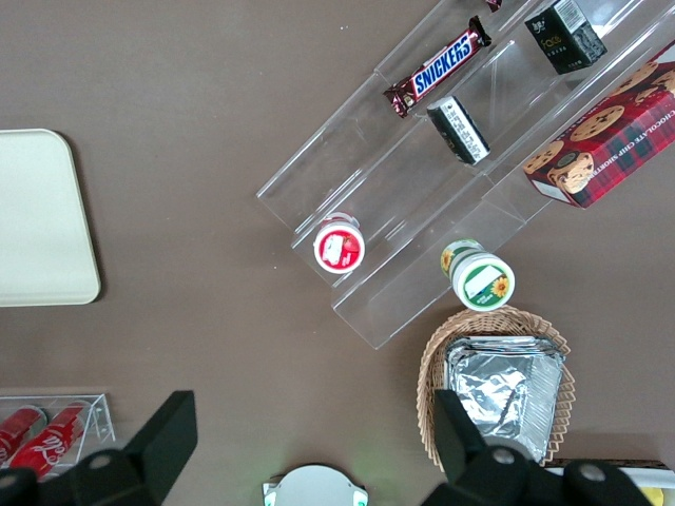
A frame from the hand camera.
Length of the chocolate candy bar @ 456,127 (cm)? 7.5 cm
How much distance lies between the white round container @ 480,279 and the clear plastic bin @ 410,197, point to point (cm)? 23.6 cm
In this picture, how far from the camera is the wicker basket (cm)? 62.6 cm
